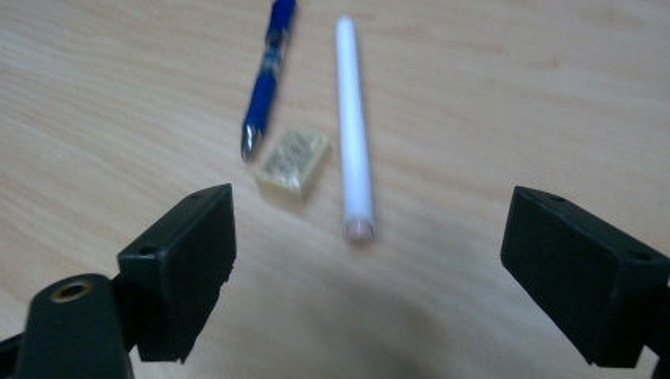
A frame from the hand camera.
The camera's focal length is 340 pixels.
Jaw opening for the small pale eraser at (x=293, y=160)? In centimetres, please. 2.4
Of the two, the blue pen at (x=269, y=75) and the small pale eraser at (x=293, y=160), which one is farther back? blue pen
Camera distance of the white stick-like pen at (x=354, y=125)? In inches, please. 6.6
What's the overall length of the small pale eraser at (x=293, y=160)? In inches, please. 1.4
